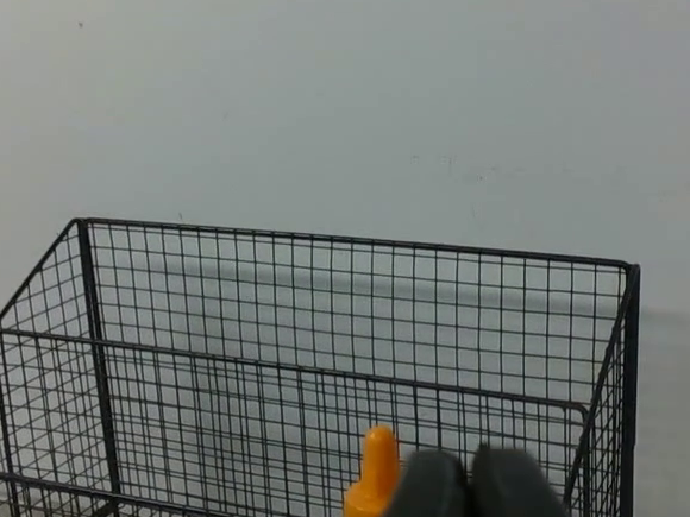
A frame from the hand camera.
Find the distance between point column 546, row 250 and the camera.
A. 369 mm B. 644 mm
B.
What's the depth to point column 87, row 146?
A. 1211 mm B. 778 mm
B.
What's the distance to point column 676, row 117 from the camera position?
A. 119 mm B. 585 mm C. 344 mm D. 203 mm
B.
Pick the farther one: point column 5, row 264 or point column 480, row 25.
A. point column 5, row 264 B. point column 480, row 25
A.
depth from camera for point column 510, row 442
A. 1339 mm B. 683 mm C. 348 mm D. 2627 mm
B.
What distance is point column 2, row 89 from the camera at?
A. 798 mm B. 366 mm
A.
distance from point column 87, row 146 to point column 510, row 442?
A. 1644 mm B. 769 mm C. 3512 mm D. 360 mm
D.
